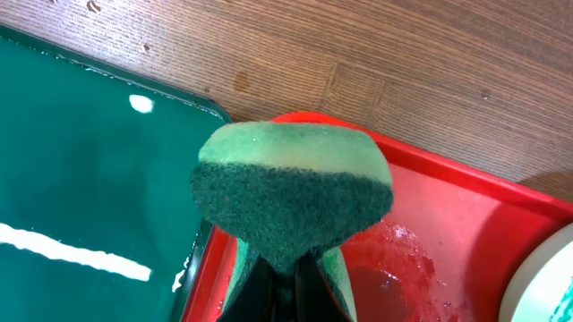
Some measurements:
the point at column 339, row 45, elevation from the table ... 0 millimetres
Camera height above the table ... 197 millimetres
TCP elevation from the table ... 109 millimetres
